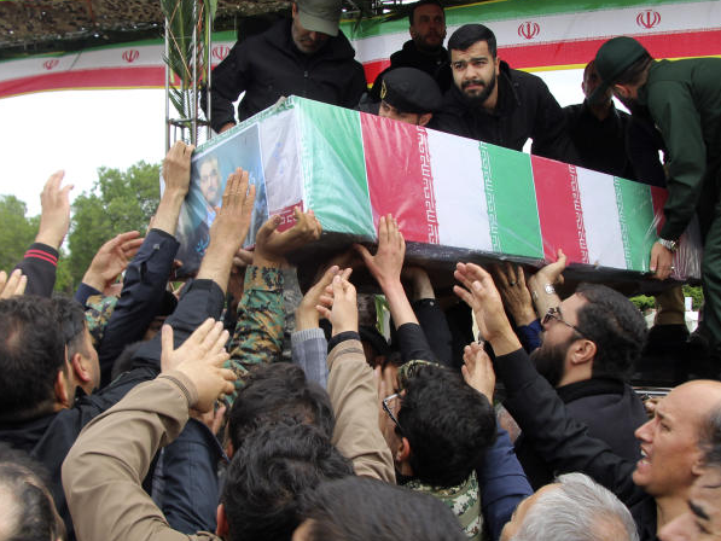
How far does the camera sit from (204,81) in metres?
3.80

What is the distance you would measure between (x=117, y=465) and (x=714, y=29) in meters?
4.74

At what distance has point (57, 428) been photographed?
1.95 meters

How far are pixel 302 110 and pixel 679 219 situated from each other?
1.80 meters

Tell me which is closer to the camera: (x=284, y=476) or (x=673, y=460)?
(x=284, y=476)

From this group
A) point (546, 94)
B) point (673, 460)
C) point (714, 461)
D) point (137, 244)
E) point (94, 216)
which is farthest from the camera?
point (94, 216)

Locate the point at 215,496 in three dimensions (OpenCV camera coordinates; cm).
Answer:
(-35, 54, 186)

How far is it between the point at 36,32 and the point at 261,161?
13.8 ft

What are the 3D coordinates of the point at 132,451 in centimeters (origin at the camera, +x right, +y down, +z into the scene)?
(-47, 37, 159)

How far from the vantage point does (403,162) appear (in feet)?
9.68

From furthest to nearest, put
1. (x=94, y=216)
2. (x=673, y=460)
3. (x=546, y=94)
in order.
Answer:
1. (x=94, y=216)
2. (x=546, y=94)
3. (x=673, y=460)

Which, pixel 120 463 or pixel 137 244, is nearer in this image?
pixel 120 463

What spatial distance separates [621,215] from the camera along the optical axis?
3.61 meters

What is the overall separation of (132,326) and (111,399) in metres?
0.67

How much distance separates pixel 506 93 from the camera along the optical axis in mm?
3968

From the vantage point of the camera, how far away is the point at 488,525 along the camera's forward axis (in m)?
2.09

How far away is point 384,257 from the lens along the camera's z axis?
2755mm

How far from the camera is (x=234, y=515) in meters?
1.48

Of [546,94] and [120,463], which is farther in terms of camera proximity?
[546,94]

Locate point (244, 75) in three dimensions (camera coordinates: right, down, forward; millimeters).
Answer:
(-623, -1047, 4283)

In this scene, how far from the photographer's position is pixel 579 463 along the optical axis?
7.46 feet

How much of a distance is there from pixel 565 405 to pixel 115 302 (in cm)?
172

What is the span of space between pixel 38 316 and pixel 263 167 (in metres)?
0.99
